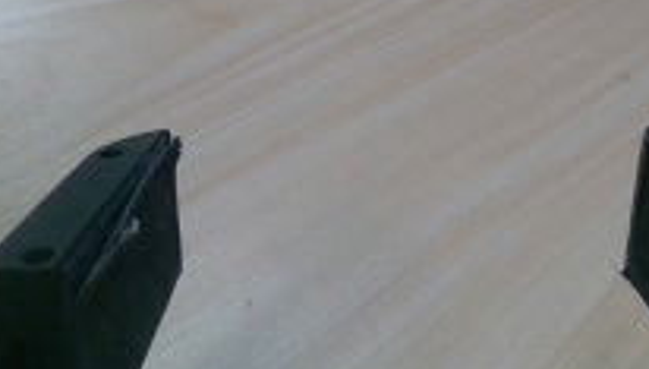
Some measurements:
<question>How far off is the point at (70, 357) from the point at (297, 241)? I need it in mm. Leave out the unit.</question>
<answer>104</answer>
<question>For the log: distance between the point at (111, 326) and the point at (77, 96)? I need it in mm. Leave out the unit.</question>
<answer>118</answer>
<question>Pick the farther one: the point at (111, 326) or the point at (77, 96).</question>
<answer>point at (77, 96)</answer>
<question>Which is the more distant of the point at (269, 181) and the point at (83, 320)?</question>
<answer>point at (269, 181)</answer>
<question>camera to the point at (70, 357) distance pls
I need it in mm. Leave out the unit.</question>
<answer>70</answer>
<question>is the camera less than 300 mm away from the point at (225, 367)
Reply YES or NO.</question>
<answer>YES</answer>
